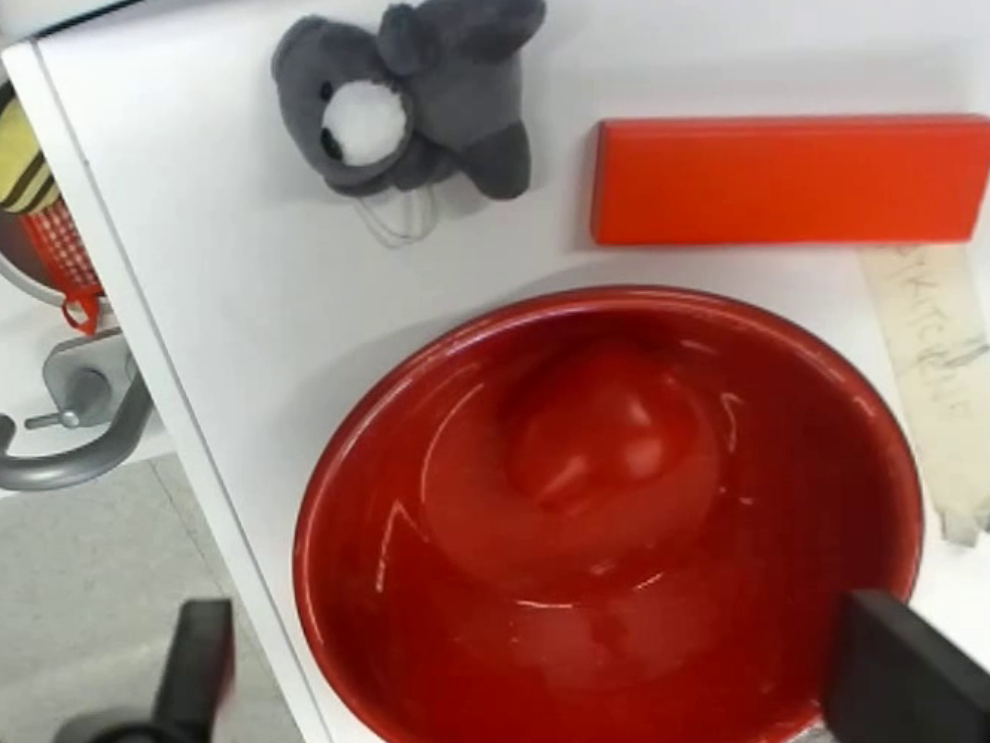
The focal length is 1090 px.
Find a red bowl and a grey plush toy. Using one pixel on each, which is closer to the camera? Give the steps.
Red bowl: at (578, 715), depth ≈ 32.6 cm
Grey plush toy: at (417, 90), depth ≈ 24.4 cm
Comparison: 24.4 < 32.6
Closer to the camera: grey plush toy
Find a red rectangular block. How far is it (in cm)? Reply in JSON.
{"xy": [794, 180], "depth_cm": 26.6}
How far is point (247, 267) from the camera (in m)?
0.298
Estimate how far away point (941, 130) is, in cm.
25.9
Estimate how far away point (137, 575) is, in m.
1.372
